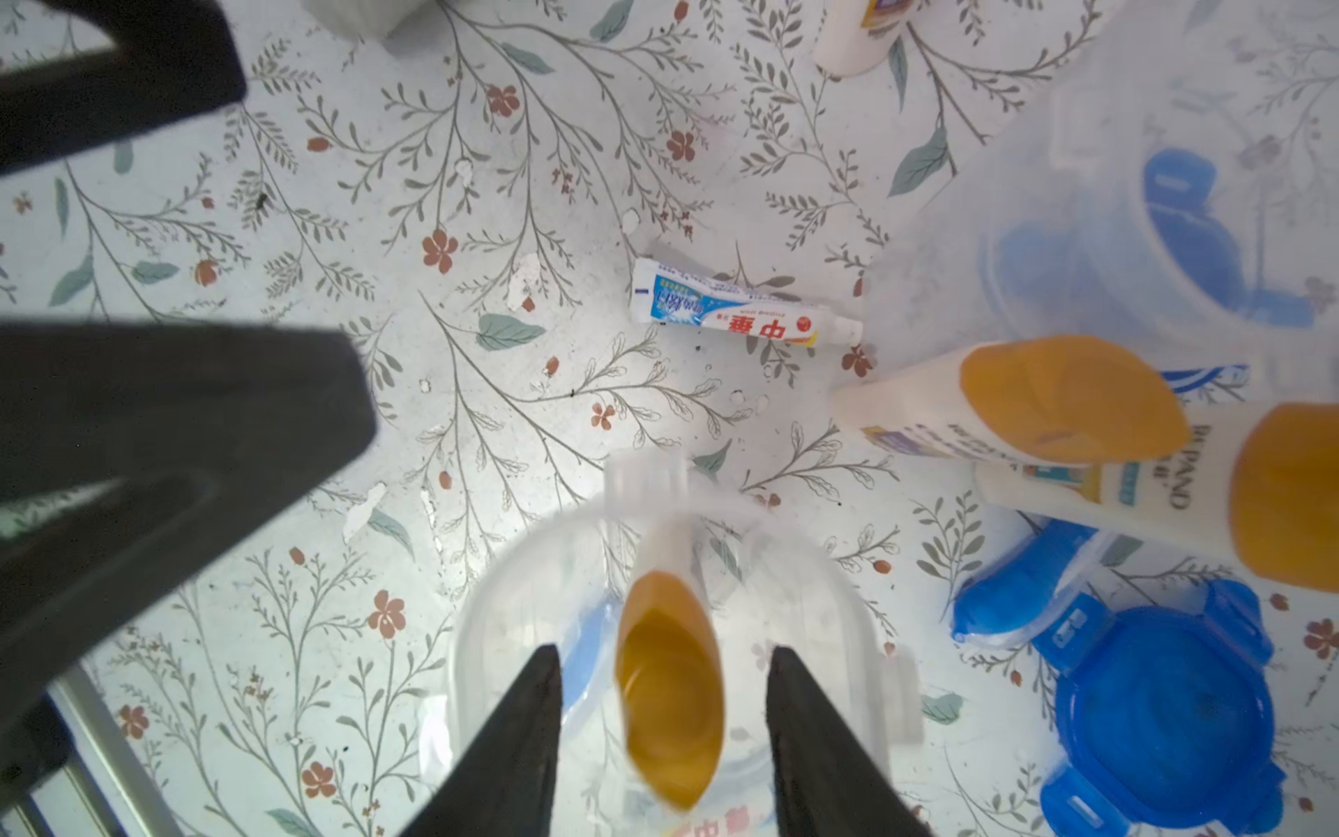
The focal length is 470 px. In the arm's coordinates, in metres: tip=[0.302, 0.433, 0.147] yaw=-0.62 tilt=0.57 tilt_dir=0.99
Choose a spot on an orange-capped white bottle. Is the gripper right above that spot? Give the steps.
Orange-capped white bottle: at (671, 688)
Going straight down, the gripper lands at: (667, 676)
Gap right in the picture ≈ 0.000 m
Gap up in the picture ≈ -0.002 m
Picture right, in the arm's axes = (cos(yaw), sin(yaw)) = (cos(-0.62), sin(-0.62)) = (0.814, -0.581)
Picture up, in the arm's axes = (-sin(yaw), cos(yaw)) = (0.581, 0.814)
Move = gap right × picture right + gap up × picture up = 0.000 × (0.814, -0.581) + (-0.002) × (0.581, 0.814) = (-0.001, -0.002) m
Target = tip + move = (0.302, 0.433) + (-0.001, -0.002) = (0.301, 0.431) m
Distance to move = √((-0.001)² + (-0.002)²) = 0.002 m
Lined up (within 0.02 m)? 0.002 < 0.02, so yes
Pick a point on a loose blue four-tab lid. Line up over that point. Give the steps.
Loose blue four-tab lid: at (1159, 702)
Going straight down, the gripper lands at: (667, 676)
Gap right in the picture ≈ 0.218 m
Gap up in the picture ≈ -0.058 m
Picture right, in the arm's axes = (cos(yaw), sin(yaw)) = (cos(-0.62), sin(-0.62)) = (0.814, -0.581)
Picture up, in the arm's axes = (-sin(yaw), cos(yaw)) = (0.581, 0.814)
Move = gap right × picture right + gap up × picture up = 0.218 × (0.814, -0.581) + (-0.058) × (0.581, 0.814) = (0.144, -0.174) m
Target = tip + move = (0.302, 0.433) + (0.144, -0.174) = (0.446, 0.259) m
Distance to move = √(0.144² + (-0.174)²) = 0.226 m
Lined up to begin with (within 0.02 m)? 0.226 ≥ 0.02, so no
